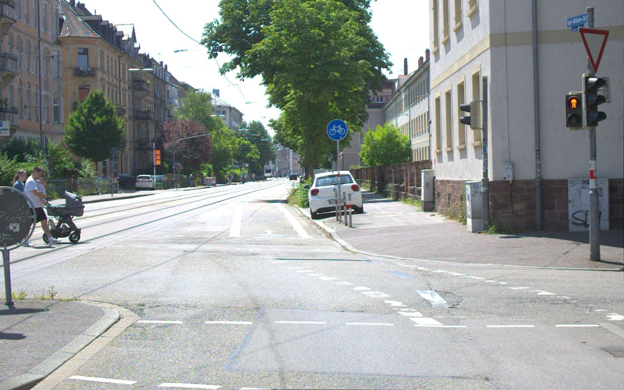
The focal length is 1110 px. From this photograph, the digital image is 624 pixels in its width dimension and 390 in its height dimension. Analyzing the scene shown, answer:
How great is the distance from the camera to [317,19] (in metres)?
54.0

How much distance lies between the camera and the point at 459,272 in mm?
16895

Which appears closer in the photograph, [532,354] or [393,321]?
[532,354]

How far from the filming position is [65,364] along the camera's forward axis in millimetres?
8849

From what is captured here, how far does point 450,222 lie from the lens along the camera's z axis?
28612mm

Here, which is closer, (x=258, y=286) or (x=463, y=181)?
(x=258, y=286)

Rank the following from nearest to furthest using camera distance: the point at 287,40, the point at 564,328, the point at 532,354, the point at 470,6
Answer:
the point at 532,354 < the point at 564,328 < the point at 470,6 < the point at 287,40

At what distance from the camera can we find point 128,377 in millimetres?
8374

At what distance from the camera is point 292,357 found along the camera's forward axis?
9.27 metres

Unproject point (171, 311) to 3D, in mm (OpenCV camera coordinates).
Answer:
(-1463, 1267, 11785)

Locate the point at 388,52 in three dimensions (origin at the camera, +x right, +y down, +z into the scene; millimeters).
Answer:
(4392, -7724, 62426)

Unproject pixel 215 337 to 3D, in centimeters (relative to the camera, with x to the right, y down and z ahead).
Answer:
(-88, 134, 1030)

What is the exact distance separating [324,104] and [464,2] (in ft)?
79.8

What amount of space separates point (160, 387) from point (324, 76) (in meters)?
43.4

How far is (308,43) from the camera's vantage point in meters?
51.0

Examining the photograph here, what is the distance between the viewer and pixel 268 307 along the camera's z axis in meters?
12.4

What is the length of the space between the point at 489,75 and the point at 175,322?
1476 centimetres

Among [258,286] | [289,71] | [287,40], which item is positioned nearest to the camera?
[258,286]

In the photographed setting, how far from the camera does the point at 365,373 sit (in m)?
8.60

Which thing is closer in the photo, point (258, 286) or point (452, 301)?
point (452, 301)

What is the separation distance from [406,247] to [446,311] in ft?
32.7

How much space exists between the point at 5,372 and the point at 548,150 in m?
16.3

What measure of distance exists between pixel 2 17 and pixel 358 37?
3434 cm
